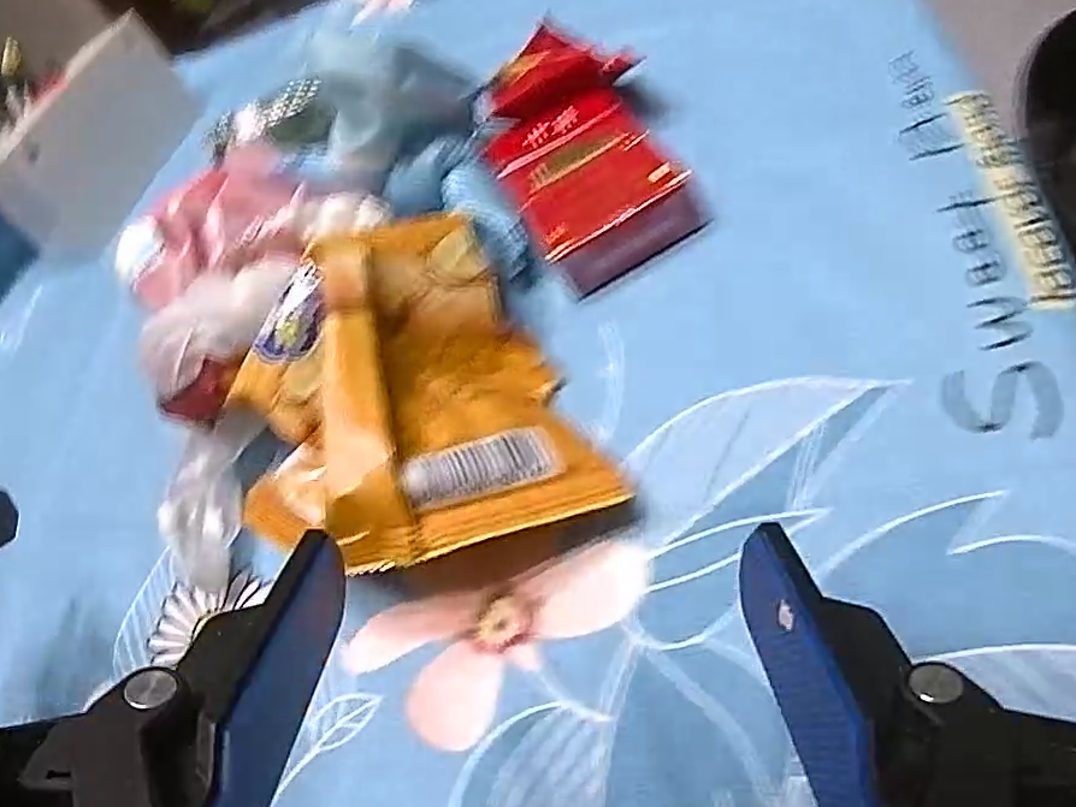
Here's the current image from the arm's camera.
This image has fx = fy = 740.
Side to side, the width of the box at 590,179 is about 55 mm.
